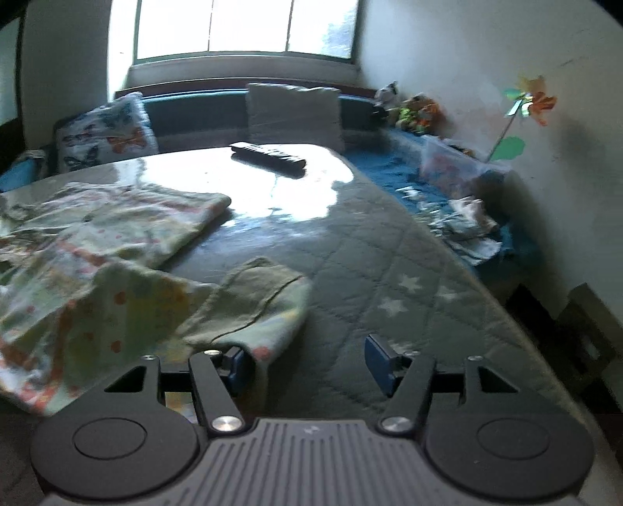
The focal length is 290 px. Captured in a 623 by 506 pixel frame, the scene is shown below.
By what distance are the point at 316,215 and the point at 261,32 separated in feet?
8.56

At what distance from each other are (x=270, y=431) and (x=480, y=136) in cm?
168.0

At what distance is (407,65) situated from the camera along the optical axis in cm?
163.2

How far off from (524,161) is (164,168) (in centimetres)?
143.0

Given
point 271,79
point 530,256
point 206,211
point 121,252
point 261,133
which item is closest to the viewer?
point 121,252

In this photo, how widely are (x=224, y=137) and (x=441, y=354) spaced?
1.78 meters

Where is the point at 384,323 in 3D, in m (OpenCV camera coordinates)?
(0.054, 0.040, 0.208)

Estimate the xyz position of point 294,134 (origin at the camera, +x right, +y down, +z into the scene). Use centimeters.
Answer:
(-10.3, -81.4, 162.5)

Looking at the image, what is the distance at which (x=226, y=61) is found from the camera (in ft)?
6.15

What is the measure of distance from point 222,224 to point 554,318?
1.40m

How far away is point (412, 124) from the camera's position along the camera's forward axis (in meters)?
1.62

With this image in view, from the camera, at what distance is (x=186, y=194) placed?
0.34 m

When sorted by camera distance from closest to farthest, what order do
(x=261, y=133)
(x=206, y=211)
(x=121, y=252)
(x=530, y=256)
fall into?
(x=121, y=252)
(x=206, y=211)
(x=530, y=256)
(x=261, y=133)

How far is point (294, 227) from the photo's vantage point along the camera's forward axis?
302 mm

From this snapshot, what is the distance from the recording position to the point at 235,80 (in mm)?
1781

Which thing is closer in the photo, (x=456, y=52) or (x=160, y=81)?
(x=456, y=52)

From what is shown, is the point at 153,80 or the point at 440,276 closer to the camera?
the point at 440,276

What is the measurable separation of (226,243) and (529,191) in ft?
4.51

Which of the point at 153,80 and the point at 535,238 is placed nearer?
the point at 535,238

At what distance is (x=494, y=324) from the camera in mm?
213

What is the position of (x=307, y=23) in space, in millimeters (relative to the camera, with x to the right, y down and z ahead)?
(-30, -2251, 1939)

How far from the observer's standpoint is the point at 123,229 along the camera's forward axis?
10.70 inches

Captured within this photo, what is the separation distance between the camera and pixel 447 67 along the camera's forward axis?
4.269 ft
